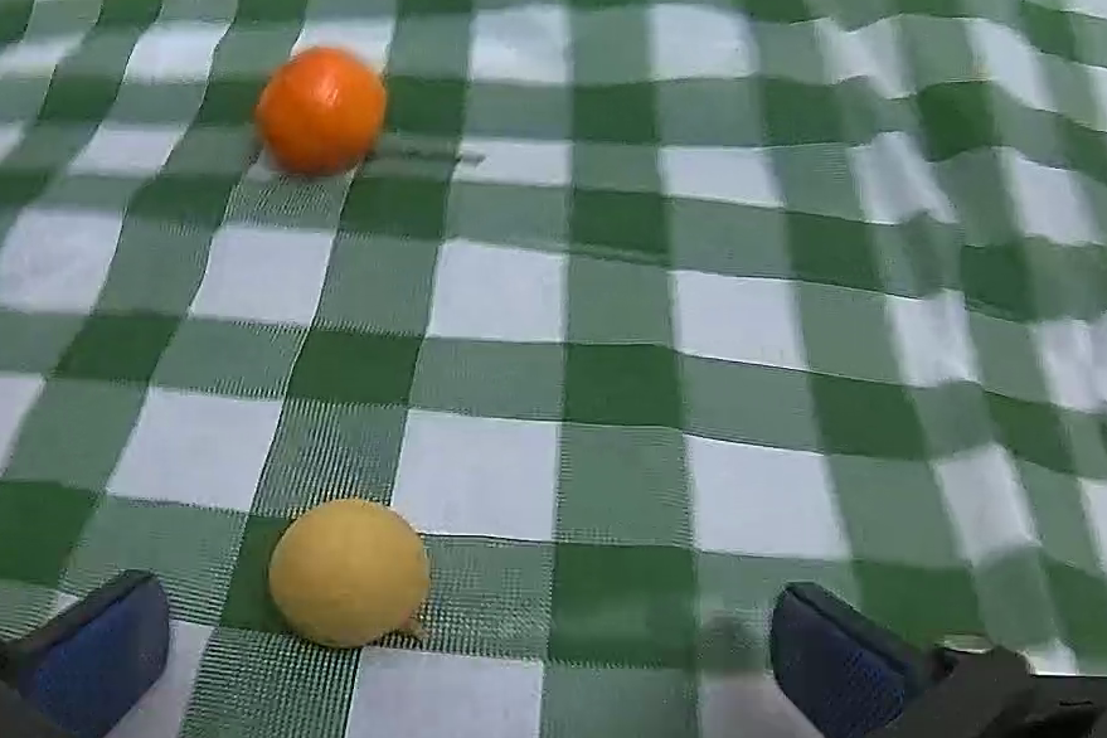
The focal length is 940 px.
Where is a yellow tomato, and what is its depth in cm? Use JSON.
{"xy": [345, 574], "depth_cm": 15.6}
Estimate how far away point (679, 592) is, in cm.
17.1
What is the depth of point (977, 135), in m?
0.26
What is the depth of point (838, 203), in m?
0.26
